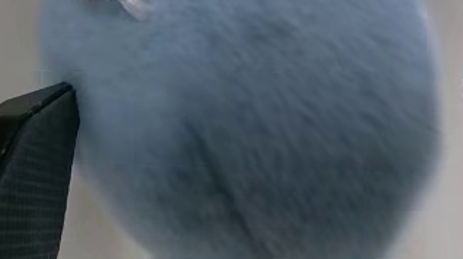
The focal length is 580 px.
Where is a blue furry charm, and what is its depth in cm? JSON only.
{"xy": [258, 136], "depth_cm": 8.9}
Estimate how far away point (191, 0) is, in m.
0.089
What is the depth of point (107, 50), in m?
0.092
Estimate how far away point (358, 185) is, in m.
0.091
